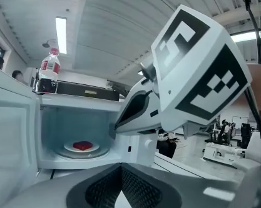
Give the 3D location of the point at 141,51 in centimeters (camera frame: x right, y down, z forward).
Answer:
(33.4, -161.6, 274.4)

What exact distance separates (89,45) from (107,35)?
28.43 inches

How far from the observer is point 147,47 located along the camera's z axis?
258.4 centimetres

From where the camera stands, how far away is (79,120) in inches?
18.94

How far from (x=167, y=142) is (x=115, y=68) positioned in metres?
3.369

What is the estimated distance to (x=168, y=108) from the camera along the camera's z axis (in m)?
0.066

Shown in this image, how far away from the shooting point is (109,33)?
2101 millimetres

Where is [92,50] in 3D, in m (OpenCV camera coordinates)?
(-1.160, -1.735, 2.706)

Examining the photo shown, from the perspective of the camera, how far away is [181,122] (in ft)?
0.273

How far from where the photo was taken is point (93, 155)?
0.277m

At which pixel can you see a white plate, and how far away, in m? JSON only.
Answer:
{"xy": [71, 147], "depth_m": 0.293}

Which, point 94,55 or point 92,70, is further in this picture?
point 92,70

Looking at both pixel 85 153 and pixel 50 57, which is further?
pixel 85 153

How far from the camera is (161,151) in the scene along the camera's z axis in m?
1.549

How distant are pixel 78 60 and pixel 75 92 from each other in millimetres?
3721

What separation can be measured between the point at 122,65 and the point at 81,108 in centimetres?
363.9

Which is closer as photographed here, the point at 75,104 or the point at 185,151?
the point at 75,104

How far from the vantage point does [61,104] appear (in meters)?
0.231
